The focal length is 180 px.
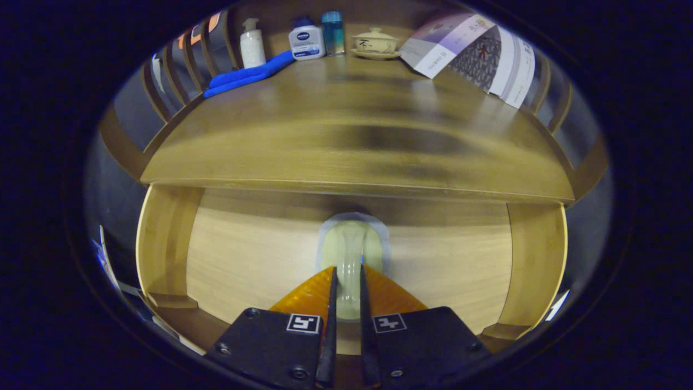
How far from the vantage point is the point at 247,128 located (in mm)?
113

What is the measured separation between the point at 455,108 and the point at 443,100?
0.051 feet

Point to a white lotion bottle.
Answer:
(306, 40)

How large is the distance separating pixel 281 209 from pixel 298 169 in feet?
0.389

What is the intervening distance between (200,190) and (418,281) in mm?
328

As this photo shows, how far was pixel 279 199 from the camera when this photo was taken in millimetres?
198

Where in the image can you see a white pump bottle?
(252, 44)

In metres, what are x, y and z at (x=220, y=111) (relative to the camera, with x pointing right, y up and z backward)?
(-0.147, 0.112, -0.141)

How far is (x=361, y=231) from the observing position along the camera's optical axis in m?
0.148

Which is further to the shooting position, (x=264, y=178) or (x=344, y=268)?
(x=344, y=268)

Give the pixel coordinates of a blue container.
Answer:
(333,32)

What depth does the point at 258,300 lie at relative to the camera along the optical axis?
0.146m

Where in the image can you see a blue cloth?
(247,76)

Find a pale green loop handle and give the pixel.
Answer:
[351, 247]

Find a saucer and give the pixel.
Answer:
(375, 55)

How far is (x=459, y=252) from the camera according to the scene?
0.162 m

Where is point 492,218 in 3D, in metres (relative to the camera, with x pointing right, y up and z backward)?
(0.197, -0.035, -0.176)

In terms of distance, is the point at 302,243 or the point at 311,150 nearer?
the point at 311,150

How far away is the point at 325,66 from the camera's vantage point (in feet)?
0.612

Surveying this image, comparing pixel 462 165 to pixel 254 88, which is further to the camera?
pixel 254 88

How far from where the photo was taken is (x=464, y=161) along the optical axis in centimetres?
9.1

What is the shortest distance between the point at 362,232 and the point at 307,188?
0.249 feet

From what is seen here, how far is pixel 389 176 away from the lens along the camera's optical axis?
0.087 metres
